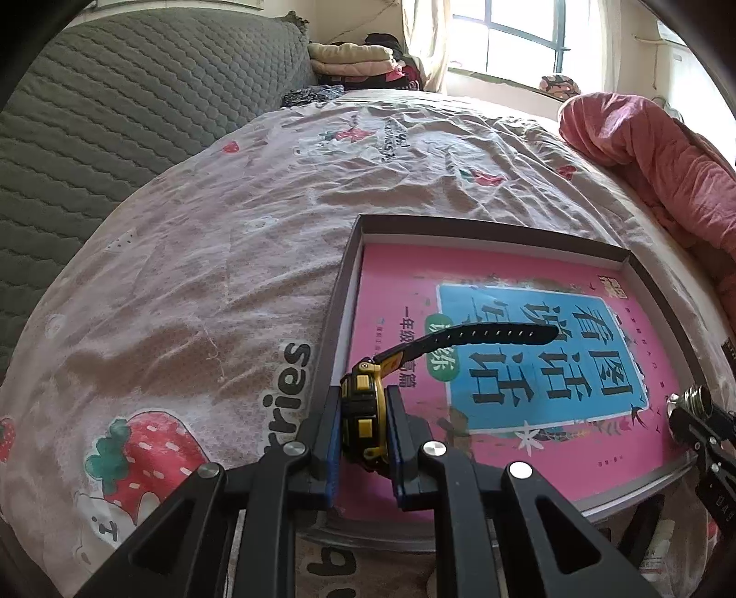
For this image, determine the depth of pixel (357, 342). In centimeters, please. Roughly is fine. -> 18cm
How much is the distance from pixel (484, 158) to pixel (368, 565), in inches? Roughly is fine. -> 21in
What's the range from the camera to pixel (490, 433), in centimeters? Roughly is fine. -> 13cm
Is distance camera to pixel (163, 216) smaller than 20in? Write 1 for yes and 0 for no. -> 1
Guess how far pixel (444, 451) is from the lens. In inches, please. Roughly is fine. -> 3in
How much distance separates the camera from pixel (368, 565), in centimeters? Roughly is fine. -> 10cm
